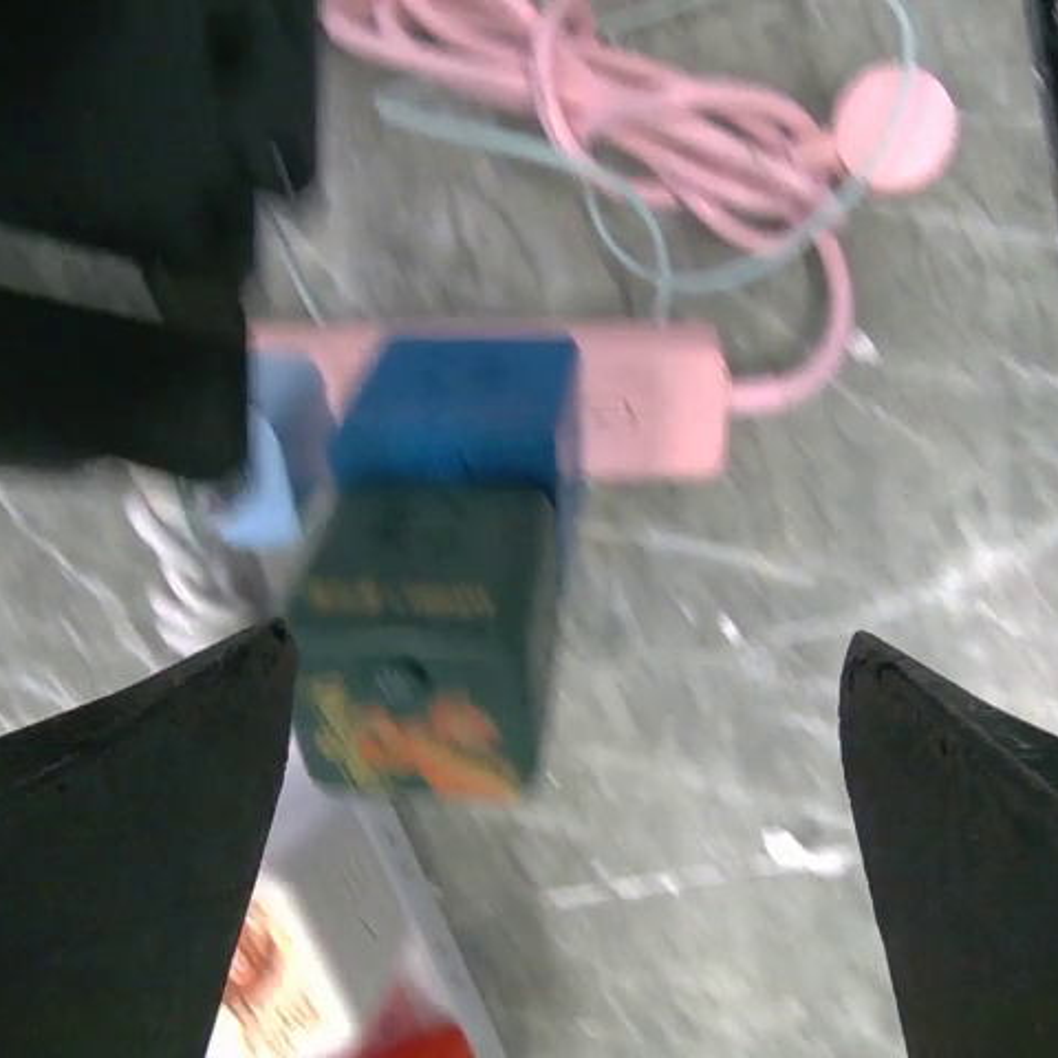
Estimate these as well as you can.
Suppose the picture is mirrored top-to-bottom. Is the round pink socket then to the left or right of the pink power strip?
Right
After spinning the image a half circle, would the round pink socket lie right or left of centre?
Left
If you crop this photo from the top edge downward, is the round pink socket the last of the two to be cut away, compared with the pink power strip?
No
